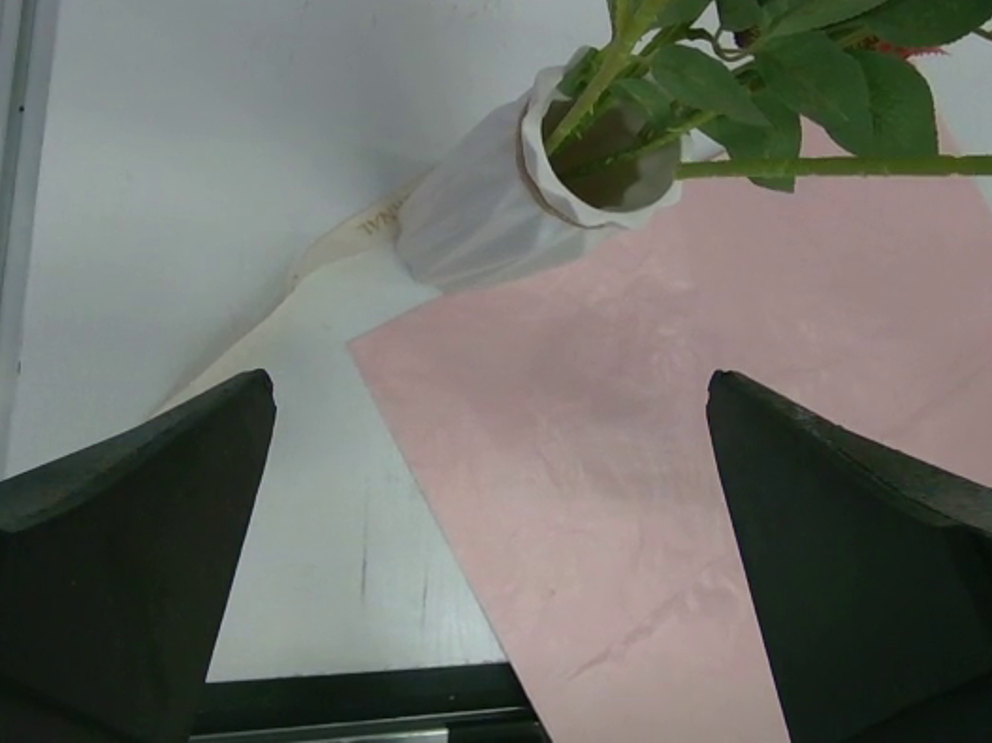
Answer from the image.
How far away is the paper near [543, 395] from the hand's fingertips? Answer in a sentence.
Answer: The paper lies roughly 368 millimetres from the fingertips.
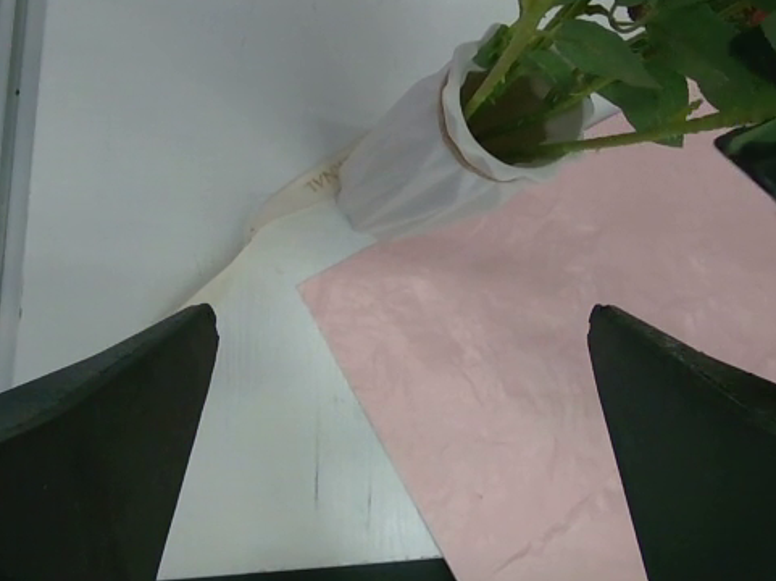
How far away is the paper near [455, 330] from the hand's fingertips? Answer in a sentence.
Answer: The paper near [455, 330] lies roughly 362 millimetres from the fingertips.
